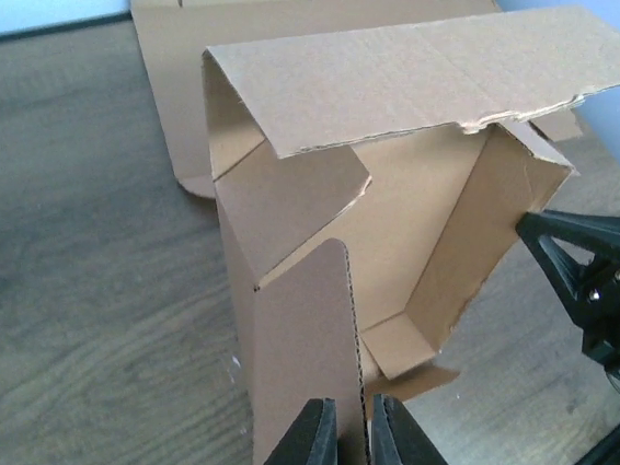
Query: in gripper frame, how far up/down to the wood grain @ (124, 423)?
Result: Down: 0.208 m.
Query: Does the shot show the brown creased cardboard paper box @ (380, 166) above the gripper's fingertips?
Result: Yes.
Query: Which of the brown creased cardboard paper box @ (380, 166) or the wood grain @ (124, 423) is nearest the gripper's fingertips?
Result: The brown creased cardboard paper box.
